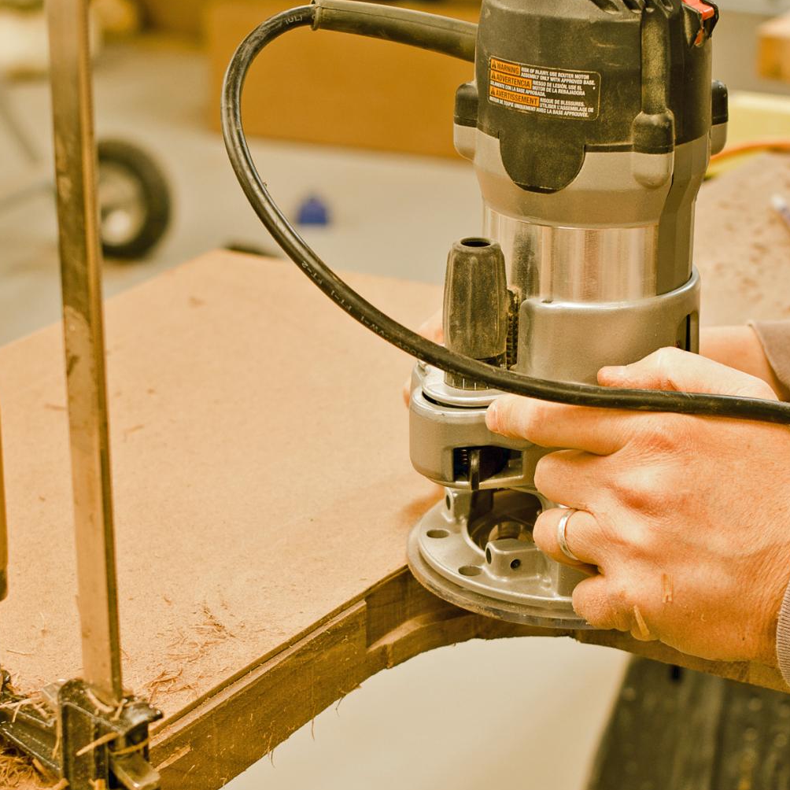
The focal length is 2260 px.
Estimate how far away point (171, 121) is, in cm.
384.0
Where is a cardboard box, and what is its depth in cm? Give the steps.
Pixel: (337, 79)
Edges: (208, 53), (451, 104)
Size in the image = sqrt((451 - 208)**2 + (104 - 53)**2) = 248 px
Actual size ~ 40.0 cm
Distance from the camera = focal length * actual size / size in the image = 2260 * 40.0 / 248 = 364.5 cm
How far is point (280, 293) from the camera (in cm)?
132.6
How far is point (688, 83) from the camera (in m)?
0.945
